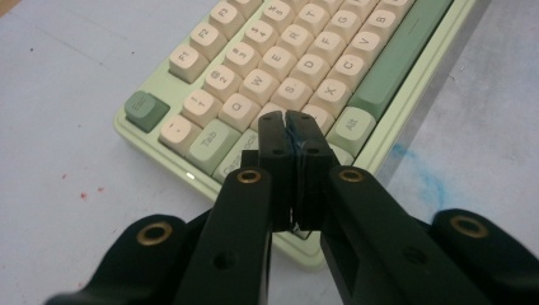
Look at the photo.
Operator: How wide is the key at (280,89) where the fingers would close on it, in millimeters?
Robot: 16 millimeters.
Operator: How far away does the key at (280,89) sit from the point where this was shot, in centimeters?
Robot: 14.9 centimeters.
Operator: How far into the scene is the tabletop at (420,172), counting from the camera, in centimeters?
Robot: 14.9 centimeters.
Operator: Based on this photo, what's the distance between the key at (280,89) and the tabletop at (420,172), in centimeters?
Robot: 8.8 centimeters.
